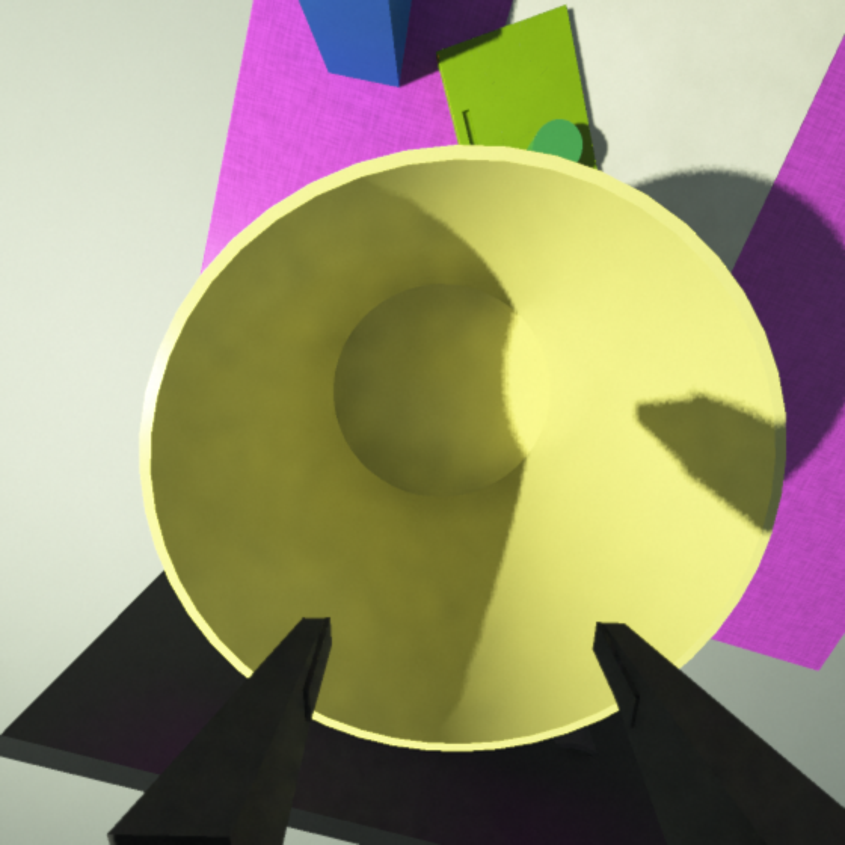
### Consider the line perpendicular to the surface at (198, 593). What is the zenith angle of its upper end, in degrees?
Approx. 86 deg

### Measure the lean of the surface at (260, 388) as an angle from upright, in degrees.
Approx. 8 deg

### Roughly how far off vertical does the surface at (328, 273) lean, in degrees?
Approx. 8 deg

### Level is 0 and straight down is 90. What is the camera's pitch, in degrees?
Approx. 75 deg

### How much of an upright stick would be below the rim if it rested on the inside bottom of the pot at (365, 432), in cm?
Approx. 20.9 cm

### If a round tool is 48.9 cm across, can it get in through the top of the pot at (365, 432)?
No

